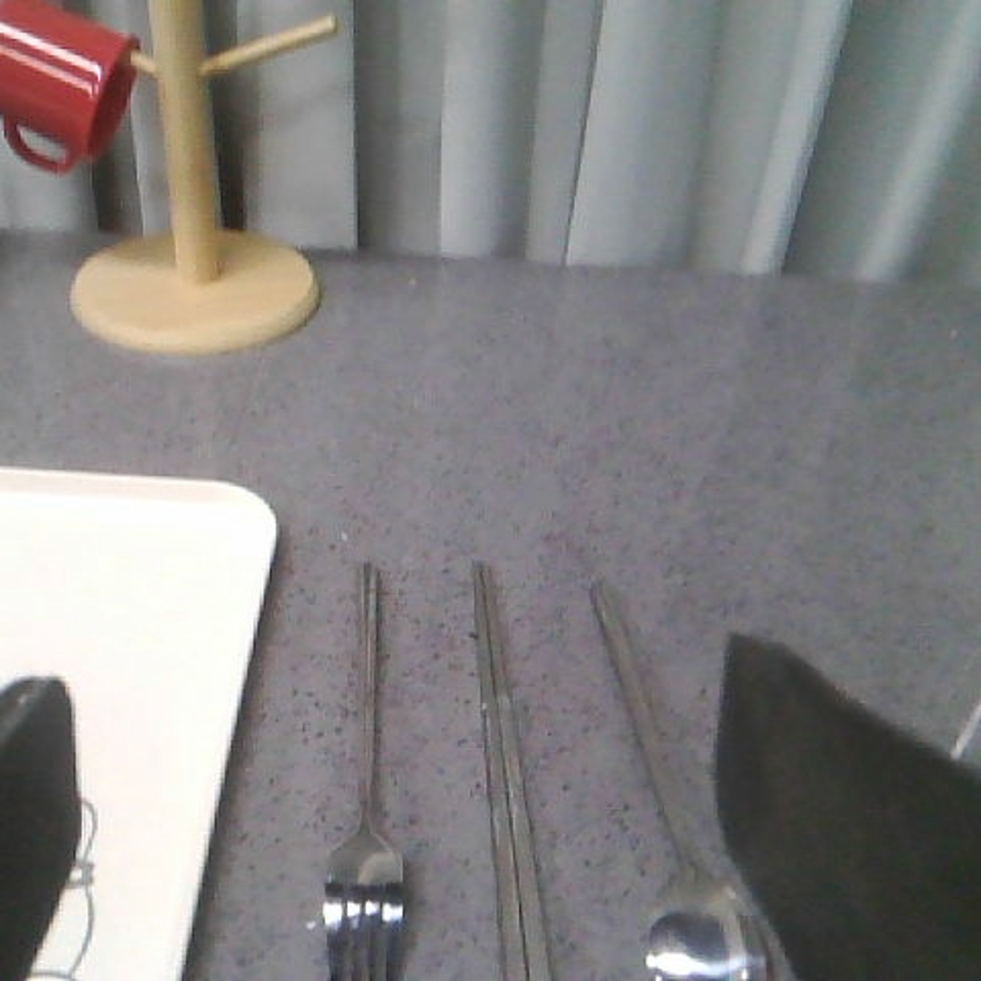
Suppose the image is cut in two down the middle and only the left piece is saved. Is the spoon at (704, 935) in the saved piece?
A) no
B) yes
A) no
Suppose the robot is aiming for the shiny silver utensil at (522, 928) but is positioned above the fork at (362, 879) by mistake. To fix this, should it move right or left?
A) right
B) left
A) right
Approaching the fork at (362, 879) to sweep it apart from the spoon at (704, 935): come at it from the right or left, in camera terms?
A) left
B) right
B) right
